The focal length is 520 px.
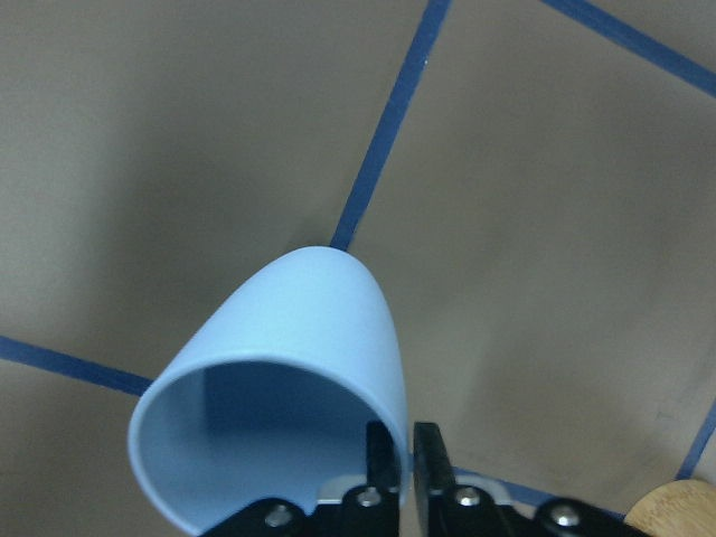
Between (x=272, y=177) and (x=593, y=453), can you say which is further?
(x=593, y=453)

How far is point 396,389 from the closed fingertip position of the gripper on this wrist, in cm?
2.0

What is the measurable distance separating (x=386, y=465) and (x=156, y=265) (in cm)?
15.2

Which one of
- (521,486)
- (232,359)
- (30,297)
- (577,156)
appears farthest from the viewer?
(521,486)

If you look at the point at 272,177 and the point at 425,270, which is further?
the point at 425,270

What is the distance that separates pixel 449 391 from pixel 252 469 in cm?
11.9

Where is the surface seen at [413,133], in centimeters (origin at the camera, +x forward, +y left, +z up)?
(24.0, -2.4, 6.3)

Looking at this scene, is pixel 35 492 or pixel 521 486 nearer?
pixel 35 492

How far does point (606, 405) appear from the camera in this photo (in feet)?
0.939

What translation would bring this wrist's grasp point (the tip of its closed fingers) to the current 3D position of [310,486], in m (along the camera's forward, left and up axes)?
(0.024, 0.030, -0.019)

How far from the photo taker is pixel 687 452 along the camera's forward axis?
0.989ft

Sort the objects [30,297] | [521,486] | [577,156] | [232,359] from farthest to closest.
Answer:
[521,486] → [577,156] → [30,297] → [232,359]

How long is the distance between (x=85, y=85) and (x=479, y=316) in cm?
20.7

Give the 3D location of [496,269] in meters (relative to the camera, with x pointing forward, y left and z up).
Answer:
(0.260, -0.068, 0.001)

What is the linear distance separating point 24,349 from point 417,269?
18.3cm

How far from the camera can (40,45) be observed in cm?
20.9

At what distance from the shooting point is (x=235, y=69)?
22.2 centimetres

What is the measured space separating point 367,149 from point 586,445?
0.203 metres

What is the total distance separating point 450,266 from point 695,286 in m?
0.139

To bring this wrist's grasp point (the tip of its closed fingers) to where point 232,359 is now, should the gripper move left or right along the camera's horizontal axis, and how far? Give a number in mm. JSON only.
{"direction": "left", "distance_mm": 47}

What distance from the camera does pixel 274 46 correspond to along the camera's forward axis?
223mm

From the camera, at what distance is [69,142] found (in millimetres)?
218

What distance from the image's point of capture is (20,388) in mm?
235

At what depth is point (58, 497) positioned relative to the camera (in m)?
0.248

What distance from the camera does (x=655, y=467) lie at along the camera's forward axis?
300mm

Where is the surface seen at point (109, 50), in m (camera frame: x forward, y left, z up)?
(0.213, 0.104, 0.091)

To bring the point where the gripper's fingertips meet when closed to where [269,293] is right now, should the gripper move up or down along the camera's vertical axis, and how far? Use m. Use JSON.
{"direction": "up", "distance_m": 0.050}
